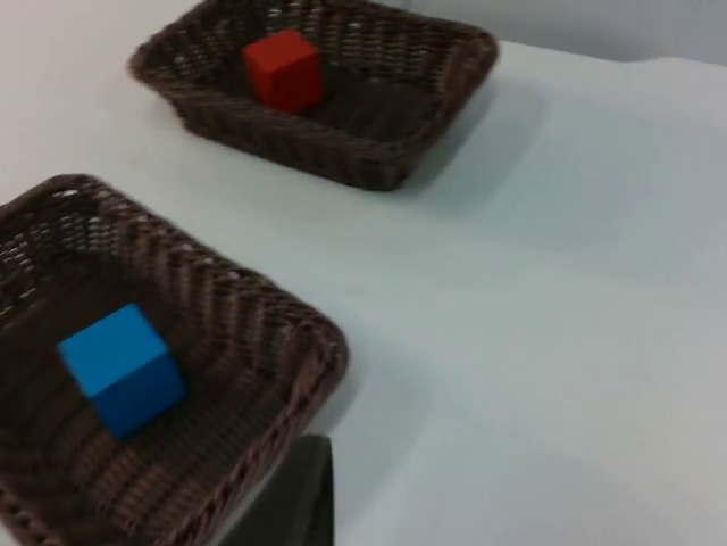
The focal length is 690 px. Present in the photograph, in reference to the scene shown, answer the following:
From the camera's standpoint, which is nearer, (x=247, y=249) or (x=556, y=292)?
(x=556, y=292)

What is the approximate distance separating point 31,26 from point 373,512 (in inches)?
27.83

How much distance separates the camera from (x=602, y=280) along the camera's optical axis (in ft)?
1.68

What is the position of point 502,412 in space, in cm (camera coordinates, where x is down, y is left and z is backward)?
(7.7, -9.0, -44.4)

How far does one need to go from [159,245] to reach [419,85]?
1.006ft

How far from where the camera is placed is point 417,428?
440mm

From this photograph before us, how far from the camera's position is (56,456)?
43.0cm

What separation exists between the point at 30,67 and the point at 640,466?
2.320 feet

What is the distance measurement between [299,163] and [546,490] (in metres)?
0.34

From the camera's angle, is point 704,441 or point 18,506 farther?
point 704,441

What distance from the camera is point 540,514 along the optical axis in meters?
0.40

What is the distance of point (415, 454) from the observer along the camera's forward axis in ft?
1.41

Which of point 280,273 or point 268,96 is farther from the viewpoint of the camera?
point 268,96

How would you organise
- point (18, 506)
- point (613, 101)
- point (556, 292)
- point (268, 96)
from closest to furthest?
point (18, 506), point (556, 292), point (268, 96), point (613, 101)

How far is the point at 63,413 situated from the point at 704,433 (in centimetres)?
40.3

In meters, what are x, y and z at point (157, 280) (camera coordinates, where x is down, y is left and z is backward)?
(-0.009, 0.149, -0.504)

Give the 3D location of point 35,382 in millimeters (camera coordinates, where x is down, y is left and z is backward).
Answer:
(61, 219, -468)

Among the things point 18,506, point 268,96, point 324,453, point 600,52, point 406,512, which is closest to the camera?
point 324,453

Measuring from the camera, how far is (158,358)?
414mm

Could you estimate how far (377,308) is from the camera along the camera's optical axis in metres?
0.51

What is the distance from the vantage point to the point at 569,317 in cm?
49.2

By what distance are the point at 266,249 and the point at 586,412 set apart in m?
0.27

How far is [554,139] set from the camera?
625 mm
